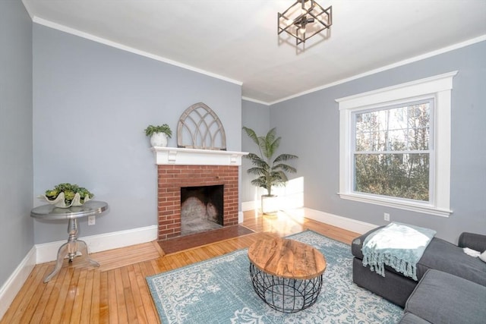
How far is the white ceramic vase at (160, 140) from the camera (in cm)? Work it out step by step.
Endpoints: (150, 139), (167, 139)
Real span ≈ 24.9 cm
Span in pixels = 167 - 150 = 17 px
Focal length ≈ 200 px
Depth = focal length · real span / span in pixels = 200 · 24.9 / 17 = 292.9 cm
